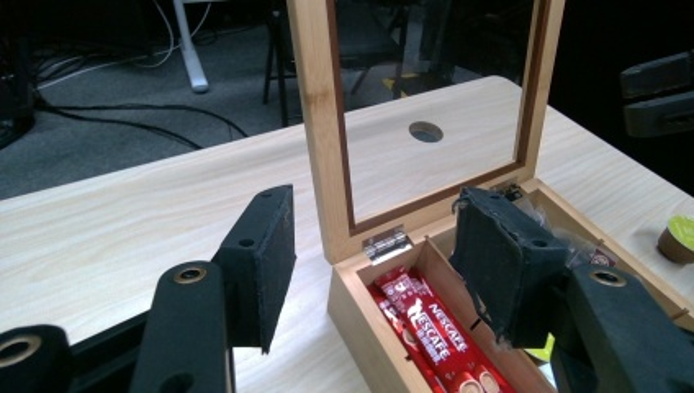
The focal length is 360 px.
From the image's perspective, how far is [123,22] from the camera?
56.88 inches

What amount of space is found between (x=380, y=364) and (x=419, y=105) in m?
0.181

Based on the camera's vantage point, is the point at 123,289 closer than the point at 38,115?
Yes

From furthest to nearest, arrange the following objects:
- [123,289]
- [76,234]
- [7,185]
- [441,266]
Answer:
[7,185] → [76,234] → [123,289] → [441,266]

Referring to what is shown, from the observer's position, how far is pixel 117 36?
1.503m

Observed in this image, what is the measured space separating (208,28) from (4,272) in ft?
6.943

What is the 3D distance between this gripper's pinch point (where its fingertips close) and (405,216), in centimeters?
17.2

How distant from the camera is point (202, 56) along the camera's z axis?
1844 millimetres

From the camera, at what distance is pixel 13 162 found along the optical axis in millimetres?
1210

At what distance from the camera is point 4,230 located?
33.4 cm

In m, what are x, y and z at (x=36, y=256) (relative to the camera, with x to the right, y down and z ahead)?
(-0.281, 0.054, 0.319)

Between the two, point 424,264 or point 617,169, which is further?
point 617,169

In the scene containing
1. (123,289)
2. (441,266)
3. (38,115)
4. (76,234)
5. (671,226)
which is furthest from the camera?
(38,115)

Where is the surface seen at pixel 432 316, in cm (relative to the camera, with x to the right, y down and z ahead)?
(6.2, 8.7, 25.8)

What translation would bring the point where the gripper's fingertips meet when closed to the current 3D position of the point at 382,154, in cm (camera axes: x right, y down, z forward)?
(1.5, -3.7, 14.0)

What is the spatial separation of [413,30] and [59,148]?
1.516 meters

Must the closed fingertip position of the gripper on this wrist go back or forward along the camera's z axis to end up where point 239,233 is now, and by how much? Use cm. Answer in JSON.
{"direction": "back", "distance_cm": 3.4}

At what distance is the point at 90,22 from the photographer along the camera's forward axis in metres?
1.468

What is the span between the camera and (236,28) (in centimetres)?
211.4

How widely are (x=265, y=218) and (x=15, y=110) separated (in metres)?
1.665

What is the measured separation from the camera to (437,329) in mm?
249

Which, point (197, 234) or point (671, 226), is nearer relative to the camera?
point (197, 234)

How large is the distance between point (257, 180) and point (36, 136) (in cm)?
139.4

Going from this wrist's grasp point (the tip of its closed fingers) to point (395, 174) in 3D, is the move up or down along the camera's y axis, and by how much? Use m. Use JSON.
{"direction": "up", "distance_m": 0.024}

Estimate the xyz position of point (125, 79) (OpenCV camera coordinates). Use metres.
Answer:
(-1.021, -0.539, 1.621)

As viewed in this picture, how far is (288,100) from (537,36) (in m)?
1.460

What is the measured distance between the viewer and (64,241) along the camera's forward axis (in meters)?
0.332
